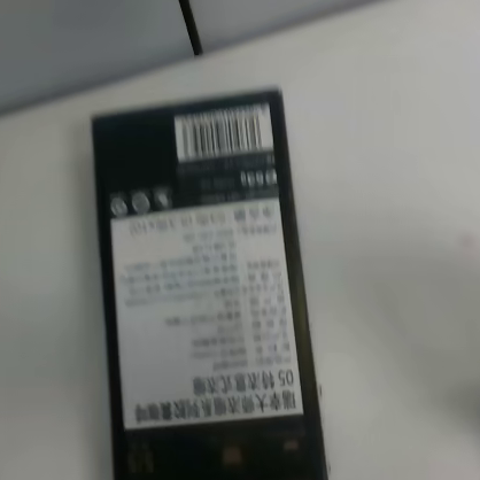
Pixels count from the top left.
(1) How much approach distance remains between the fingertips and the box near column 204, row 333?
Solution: 3.7 inches
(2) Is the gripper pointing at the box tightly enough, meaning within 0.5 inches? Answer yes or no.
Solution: no
